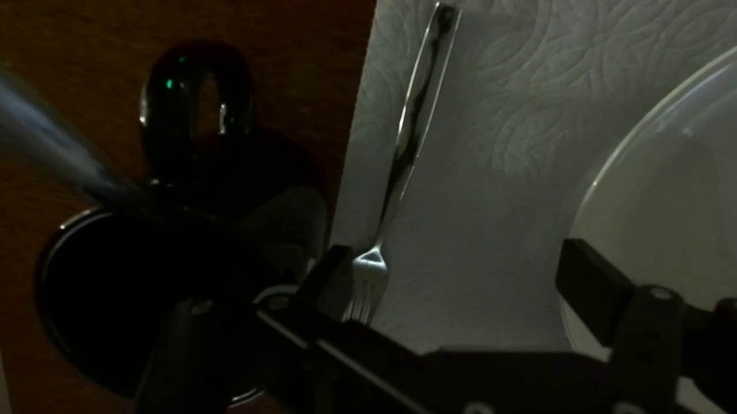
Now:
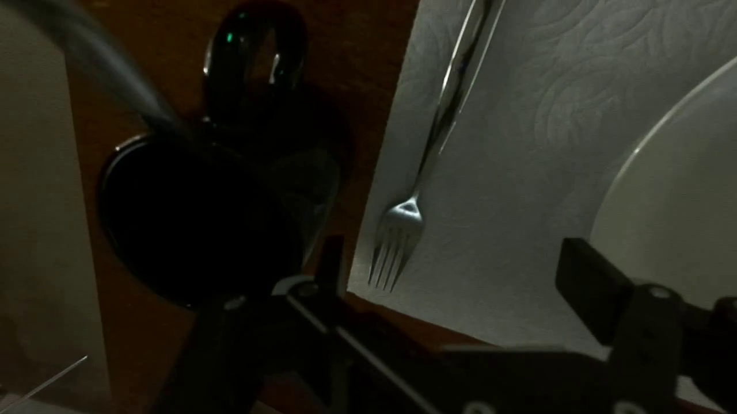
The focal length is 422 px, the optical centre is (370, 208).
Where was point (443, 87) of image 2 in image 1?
[399, 131]
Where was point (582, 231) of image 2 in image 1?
[548, 264]
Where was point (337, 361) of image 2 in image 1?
on the gripper
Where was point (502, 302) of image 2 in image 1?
[476, 344]
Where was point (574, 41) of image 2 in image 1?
[522, 80]
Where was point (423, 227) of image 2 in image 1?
[388, 276]
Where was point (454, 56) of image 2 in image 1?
[407, 100]
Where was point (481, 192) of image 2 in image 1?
[446, 235]
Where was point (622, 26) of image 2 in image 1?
[565, 64]
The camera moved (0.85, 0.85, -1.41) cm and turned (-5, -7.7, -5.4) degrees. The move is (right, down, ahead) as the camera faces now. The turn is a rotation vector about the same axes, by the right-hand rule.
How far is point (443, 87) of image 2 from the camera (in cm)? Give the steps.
Same point in image 1: (399, 131)
Lens distortion: small
Without the rotation = (399, 131) rotated by (5, 7.7, 5.4) degrees = (467, 96)
Parallax in x = 467 − 443 = 24 px
Pixels from centre = 467 − 370 = 97 px
Depth = (focal length × move right − pixels from centre × move ahead) / parallax = (422 × 0.85 − 97 × (-1.41)) / 24 = (358.7 − (-136.77)) / 24 = 495.47 / 24 = 20.6 cm
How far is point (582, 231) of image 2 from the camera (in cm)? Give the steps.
Same point in image 1: (548, 264)
Lens distortion: small
Without the rotation = (548, 264) rotated by (5, 7.7, 5.4) degrees = (612, 250)
Parallax in x = 612 − 582 = 30 px
Pixels from centre = 612 − 370 = 242 px
Depth = (focal length × move right − pixels from centre × move ahead) / parallax = (422 × 0.85 − 242 × (-1.41)) / 30 = (358.7 − (-341.22)) / 30 = 699.92 / 30 = 23.3 cm
